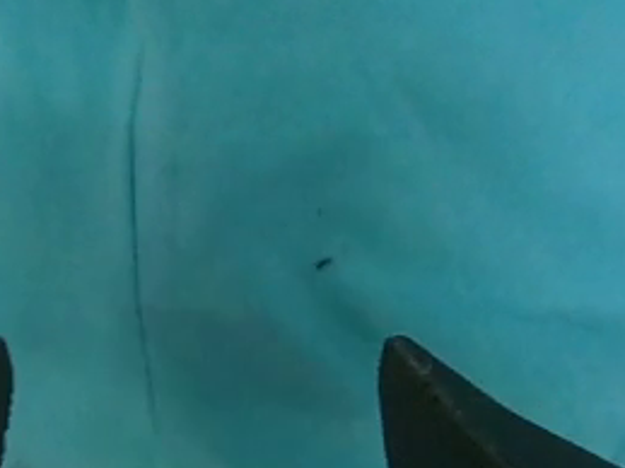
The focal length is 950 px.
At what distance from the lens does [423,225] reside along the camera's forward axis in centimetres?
17.9

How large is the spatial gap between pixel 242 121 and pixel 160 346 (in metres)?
0.047

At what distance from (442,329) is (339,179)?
0.036 metres

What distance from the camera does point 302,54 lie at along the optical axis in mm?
170

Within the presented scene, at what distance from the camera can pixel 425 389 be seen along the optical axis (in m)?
0.125

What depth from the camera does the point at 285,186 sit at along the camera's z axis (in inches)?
6.91

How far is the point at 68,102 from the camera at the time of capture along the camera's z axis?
17.2cm

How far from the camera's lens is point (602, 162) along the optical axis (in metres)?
0.179

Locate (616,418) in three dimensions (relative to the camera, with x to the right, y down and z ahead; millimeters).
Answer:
(59, 36, 193)

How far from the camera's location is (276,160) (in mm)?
174

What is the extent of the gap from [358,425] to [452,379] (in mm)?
68

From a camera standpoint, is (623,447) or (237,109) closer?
(237,109)

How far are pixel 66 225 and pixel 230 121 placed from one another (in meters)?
0.038

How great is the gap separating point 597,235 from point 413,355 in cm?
6.1

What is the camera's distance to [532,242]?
7.18 inches

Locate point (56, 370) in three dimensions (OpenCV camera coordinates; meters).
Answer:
(-0.052, 0.028, 0.187)

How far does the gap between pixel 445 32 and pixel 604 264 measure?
0.053m

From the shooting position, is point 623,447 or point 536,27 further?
point 623,447

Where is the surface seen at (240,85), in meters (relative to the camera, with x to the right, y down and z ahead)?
(-0.013, -0.027, 0.171)

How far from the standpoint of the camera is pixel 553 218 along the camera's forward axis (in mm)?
182
